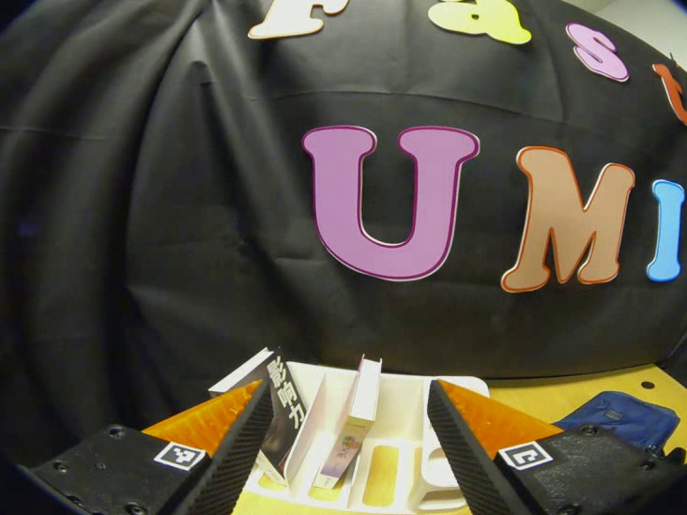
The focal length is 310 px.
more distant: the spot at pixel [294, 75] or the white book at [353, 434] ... The spot at pixel [294, 75].
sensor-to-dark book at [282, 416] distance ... 38 centimeters.
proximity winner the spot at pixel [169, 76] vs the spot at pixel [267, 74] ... The spot at pixel [169, 76].
